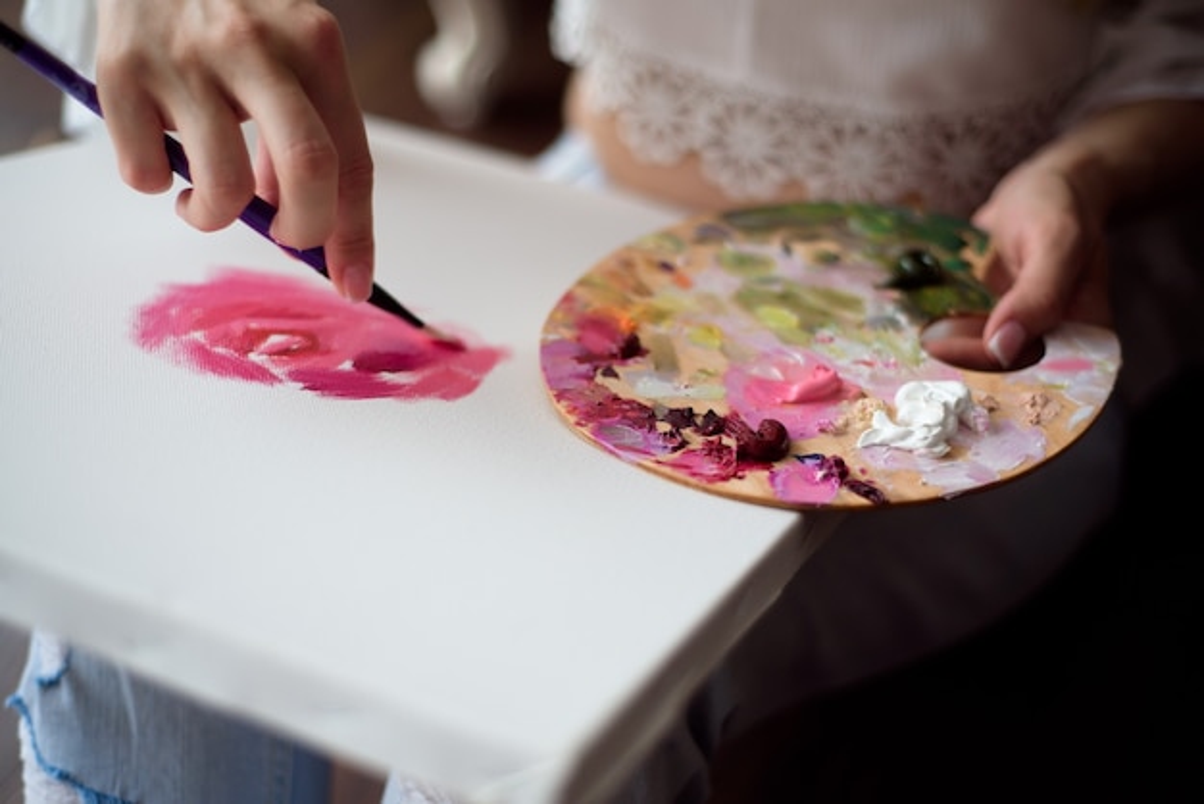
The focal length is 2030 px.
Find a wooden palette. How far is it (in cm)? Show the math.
Location: (806, 360)
Opposite edges: (547, 337), (1112, 383)
Apparent span = √((1112 - 547)² + (383 - 337)²) = 567 px
Real span ≈ 27.0 cm
Distance = focal length · real span / apparent span = 2030 · 27.0 / 567 = 96.7 cm
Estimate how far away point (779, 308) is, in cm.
101.0
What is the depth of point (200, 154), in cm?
87.5
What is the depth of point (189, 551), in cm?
80.5
